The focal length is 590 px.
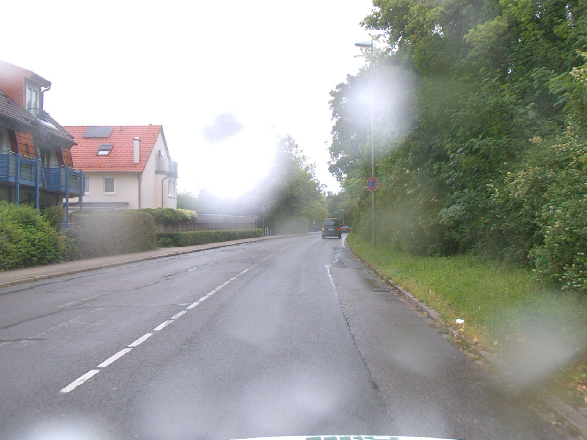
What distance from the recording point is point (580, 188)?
8639mm

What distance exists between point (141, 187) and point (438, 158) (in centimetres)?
3519

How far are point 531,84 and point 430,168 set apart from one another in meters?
3.96

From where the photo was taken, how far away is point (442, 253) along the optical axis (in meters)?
18.5

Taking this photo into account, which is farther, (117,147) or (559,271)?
(117,147)

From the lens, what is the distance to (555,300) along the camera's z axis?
8457 mm

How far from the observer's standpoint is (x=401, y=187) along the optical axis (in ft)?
63.4

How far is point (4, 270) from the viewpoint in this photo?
19096 mm

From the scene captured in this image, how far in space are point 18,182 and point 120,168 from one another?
24422mm

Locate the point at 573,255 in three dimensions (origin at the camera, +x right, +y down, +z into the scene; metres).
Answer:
(4.36, 0.53, 9.05)

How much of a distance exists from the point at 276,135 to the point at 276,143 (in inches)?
113

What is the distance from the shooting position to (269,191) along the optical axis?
72379 millimetres

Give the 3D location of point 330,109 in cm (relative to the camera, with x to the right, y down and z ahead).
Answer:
(339, -964, 5413)

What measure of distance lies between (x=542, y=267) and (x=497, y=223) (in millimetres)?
4521

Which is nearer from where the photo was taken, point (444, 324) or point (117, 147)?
point (444, 324)

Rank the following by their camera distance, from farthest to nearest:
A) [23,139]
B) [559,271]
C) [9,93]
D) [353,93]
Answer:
1. [353,93]
2. [9,93]
3. [23,139]
4. [559,271]

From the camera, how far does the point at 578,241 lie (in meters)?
9.00

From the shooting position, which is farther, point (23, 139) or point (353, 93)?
point (353, 93)

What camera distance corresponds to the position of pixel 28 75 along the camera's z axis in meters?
29.9

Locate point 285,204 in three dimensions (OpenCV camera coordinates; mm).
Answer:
(-1058, -1880, 77457)

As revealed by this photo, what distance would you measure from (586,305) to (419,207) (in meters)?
10.4

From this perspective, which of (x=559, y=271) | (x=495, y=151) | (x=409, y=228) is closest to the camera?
(x=559, y=271)

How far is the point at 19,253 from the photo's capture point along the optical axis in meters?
19.6
